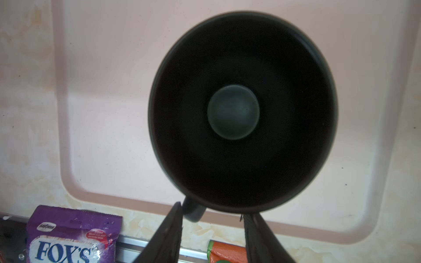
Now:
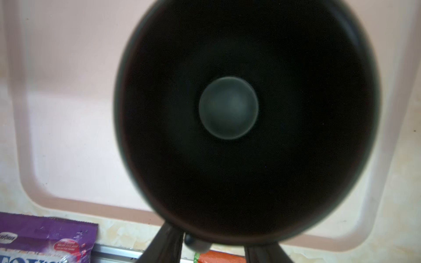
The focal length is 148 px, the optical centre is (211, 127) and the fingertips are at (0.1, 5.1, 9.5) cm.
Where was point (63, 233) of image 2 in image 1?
[93, 224]
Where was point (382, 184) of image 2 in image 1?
[384, 178]
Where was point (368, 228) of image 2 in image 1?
[372, 221]
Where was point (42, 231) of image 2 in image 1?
[76, 221]
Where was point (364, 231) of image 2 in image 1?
[369, 224]
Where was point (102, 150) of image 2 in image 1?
[127, 149]
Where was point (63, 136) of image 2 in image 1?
[96, 138]
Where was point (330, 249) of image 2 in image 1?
[337, 242]
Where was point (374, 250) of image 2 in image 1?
[383, 245]
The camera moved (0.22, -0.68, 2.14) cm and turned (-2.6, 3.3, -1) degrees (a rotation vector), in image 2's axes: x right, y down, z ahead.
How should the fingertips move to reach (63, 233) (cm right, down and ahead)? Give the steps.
Match in image 1: (93, 224)
Lens distortion: small
Without the rotation = (93, 224) rotated by (2.6, -3.3, 1) degrees = (80, 217)
Parallax in x = 80 - 63 = 17 px
Pixels from centre = 80 - 211 = -131 px
Depth = (focal length * move right - pixels from centre * move ahead) / parallax = (148 * 0.22 - (-131) * 2.14) / 17 = (32.56 - (-280.34)) / 17 = 312.9 / 17 = 18.4 cm
Right of the camera: about -18.4 cm
Down from the camera: about 12.4 cm
From the fingertips = (right, down, depth) - fingertips = (-18.4, 12.4, 18.4) - (0.1, 5.1, 9.5) = (-18.5, 7.3, 8.9) cm
Between the fingers? no
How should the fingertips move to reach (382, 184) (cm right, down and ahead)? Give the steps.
Match in image 1: (384, 178)
Lens distortion: small
Without the rotation = (384, 178) rotated by (2.6, -3.3, 1) degrees = (362, 170)
Parallax in x = 362 - 382 = -20 px
Pixels from centre = 362 - 211 = 151 px
Depth = (focal length * move right - pixels from centre * move ahead) / parallax = (148 * 0.22 - 151 * 2.14) / (-20) = (32.56 - 323.14) / (-20) = -290.58 / (-20) = 14.5 cm
Right of the camera: about 16.9 cm
Down from the camera: about 5.2 cm
From the fingertips = (right, down, depth) - fingertips = (16.9, 5.2, 14.5) - (0.1, 5.1, 9.5) = (16.8, 0.1, 5.0) cm
Between the fingers? no
